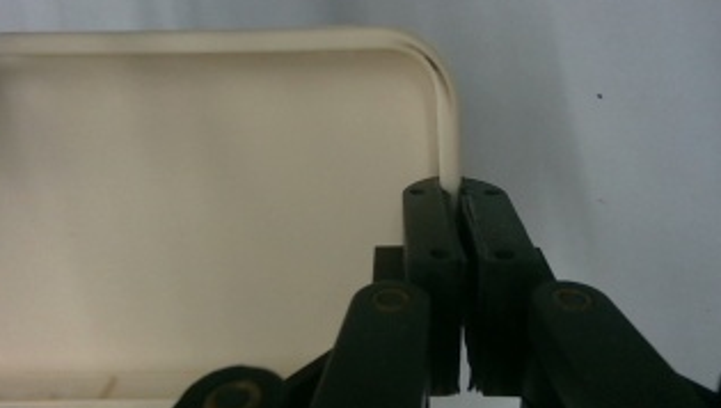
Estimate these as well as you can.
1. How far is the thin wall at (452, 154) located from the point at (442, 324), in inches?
1.8 inches
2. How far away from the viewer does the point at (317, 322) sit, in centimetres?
13.7 centimetres
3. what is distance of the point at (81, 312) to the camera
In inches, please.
5.7 inches
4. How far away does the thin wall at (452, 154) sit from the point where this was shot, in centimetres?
10.9 centimetres
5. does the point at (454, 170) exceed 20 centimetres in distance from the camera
No
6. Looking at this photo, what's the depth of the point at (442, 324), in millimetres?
76 millimetres
